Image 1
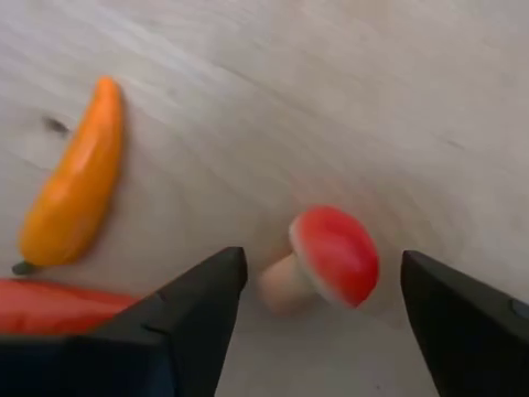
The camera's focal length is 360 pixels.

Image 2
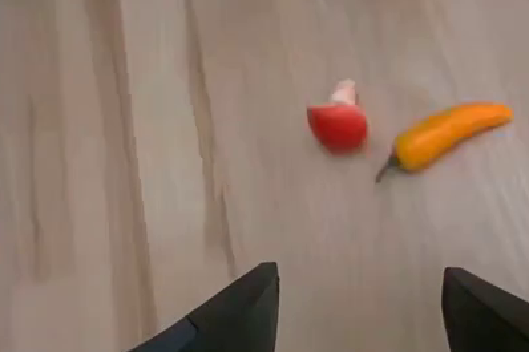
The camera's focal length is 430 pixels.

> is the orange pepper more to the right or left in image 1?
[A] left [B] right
A
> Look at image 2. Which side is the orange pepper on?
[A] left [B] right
B
